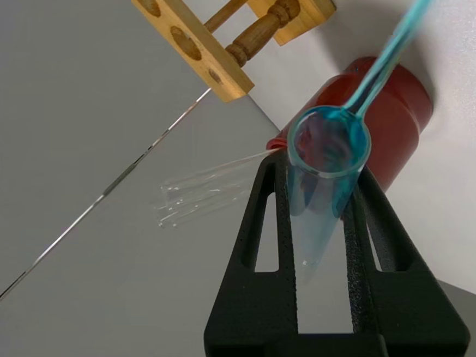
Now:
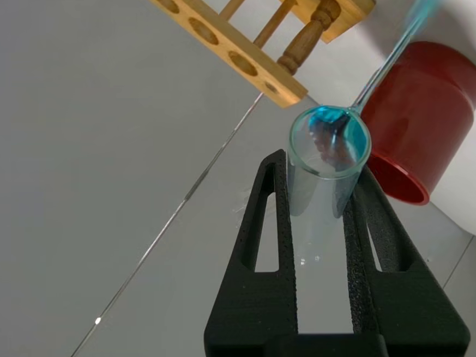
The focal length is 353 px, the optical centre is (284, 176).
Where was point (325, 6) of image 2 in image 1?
[284, 2]
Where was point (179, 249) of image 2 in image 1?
[88, 250]
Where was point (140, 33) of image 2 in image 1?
[75, 1]
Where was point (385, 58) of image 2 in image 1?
[337, 66]
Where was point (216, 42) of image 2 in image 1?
[157, 14]
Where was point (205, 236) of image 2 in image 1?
[122, 238]
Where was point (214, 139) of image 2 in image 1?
[147, 132]
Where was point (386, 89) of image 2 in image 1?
[337, 98]
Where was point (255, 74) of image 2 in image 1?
[198, 58]
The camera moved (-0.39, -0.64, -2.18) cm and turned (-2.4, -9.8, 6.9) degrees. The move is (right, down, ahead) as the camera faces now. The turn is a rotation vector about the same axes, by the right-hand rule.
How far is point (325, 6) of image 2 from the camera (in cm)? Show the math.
In image 1: (284, 2)
Lens distortion: small
With the camera's turn undone = (284, 2) rotated by (2.4, 9.8, -6.9) degrees = (323, -21)
Disparity in y = -21 - 6 = -27 px
Pixels from centre = -21 - 176 = -197 px
Depth = (focal length × move down - pixels from centre × move ahead) / disparity = (353 × (-0.64) - (-197) × (-2.18)) / (-27) = (-225.92 - 429.46) / (-27) = -655.38 / (-27) = 24.3 cm
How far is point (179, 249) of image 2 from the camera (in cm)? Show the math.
In image 1: (88, 250)
Lens distortion: small
With the camera's turn undone = (88, 250) rotated by (2.4, 9.8, -6.9) degrees = (170, 248)
Disparity in x = 170 - 179 = -9 px, too small to triangulate
Depth ≈ 42.9 cm
